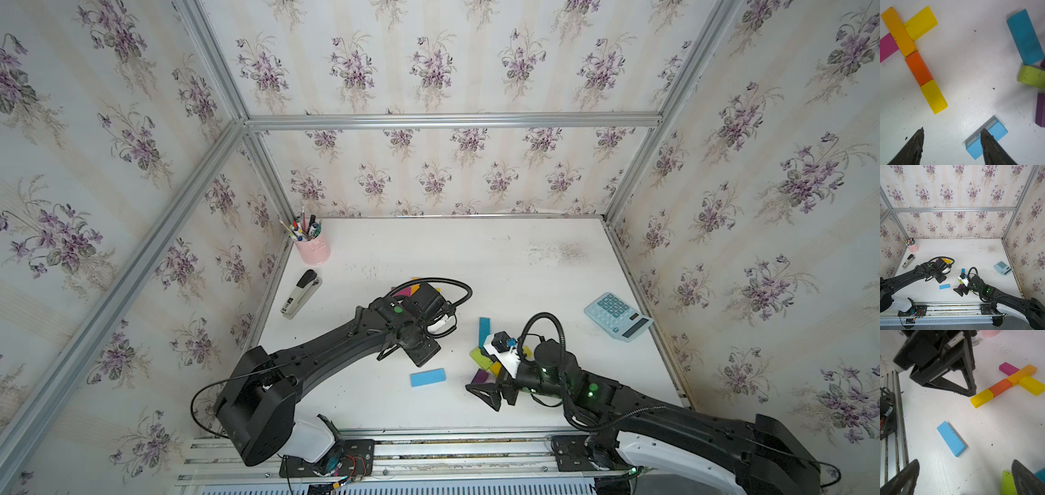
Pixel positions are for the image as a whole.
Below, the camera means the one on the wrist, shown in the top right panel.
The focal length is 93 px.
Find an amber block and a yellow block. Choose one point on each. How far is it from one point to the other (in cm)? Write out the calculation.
Amber block: pixel (899, 31), depth ≈ 18.1 cm
Yellow block: pixel (934, 97), depth ≈ 18.6 cm
Offset across the image ≈ 13.9 cm
Depth offset = 18.6 − 18.1 = 0.5 cm
Straight-line distance = √(offset across the image² + depth offset²) = √(13.9² + 0.5²) = 13.9 cm
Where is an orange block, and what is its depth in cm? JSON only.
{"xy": [919, 68], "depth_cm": 18.4}
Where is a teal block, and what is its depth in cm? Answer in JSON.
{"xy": [1025, 37], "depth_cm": 16.8}
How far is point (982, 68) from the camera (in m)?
0.188
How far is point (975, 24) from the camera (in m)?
0.183
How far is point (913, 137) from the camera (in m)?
0.082
